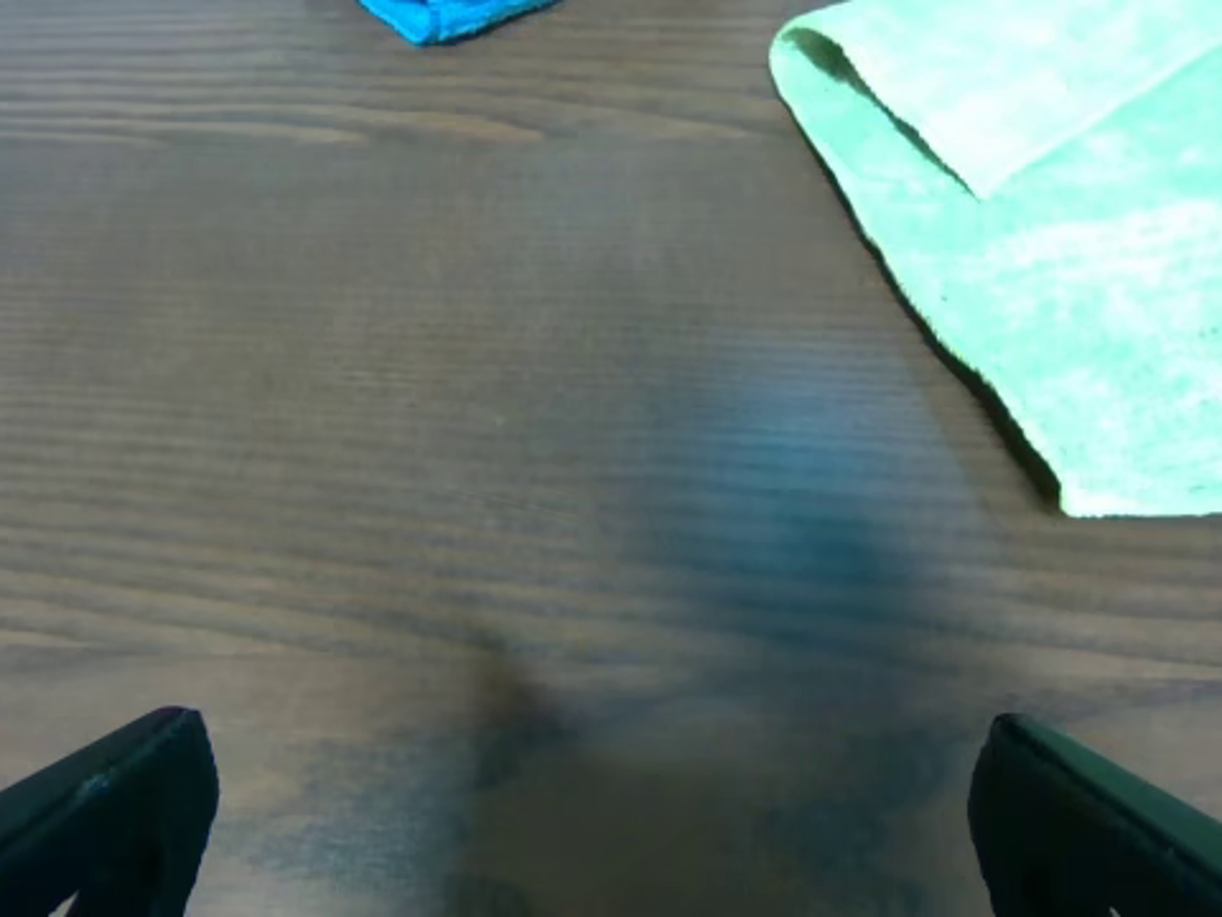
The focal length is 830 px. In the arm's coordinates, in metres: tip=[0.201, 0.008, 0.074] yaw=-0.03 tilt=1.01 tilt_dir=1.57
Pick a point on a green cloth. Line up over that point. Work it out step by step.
Green cloth: pixel (1151, 271)
Spot straight below the gripper: (597, 844)
Gap right in the image ≈ 0.162 m
Gap up in the image ≈ 0.150 m
Image right, in the arm's axes = (cos(yaw), sin(yaw)) = (cos(-0.03), sin(-0.03)) = (1.000, -0.030)
Image up, in the arm's axes = (-sin(yaw), cos(yaw)) = (0.030, 1.000)
Move = gap right · image right + gap up · image up = 0.162 · (1.000, -0.030) + 0.150 · (0.030, 1.000) = (0.167, 0.145) m
Target = tip + move = (0.201, 0.008) + (0.167, 0.145) = (0.368, 0.153) m
Distance to move = √(0.167² + 0.145²) = 0.221 m
Lined up already (within 0.02 m)? 0.221 ≥ 0.02, so no
